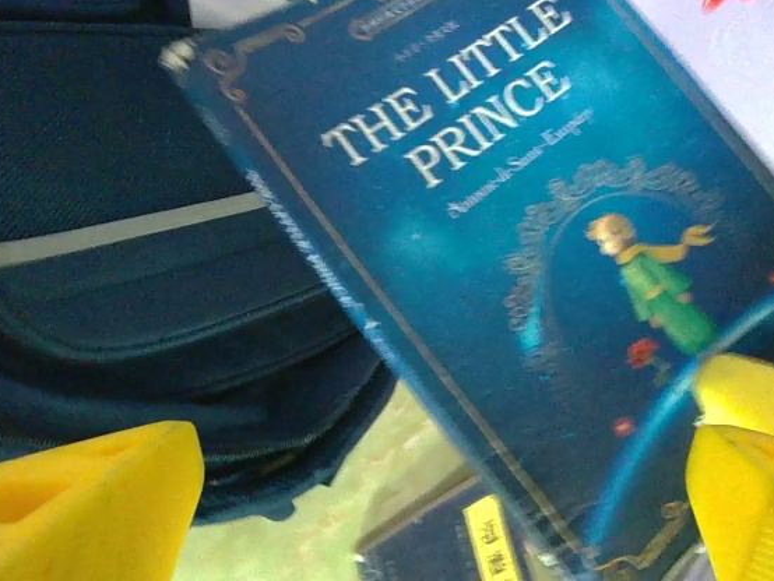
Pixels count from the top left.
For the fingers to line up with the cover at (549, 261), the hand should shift 33 millimeters to the right.
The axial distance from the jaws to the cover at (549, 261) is 83 millimeters.
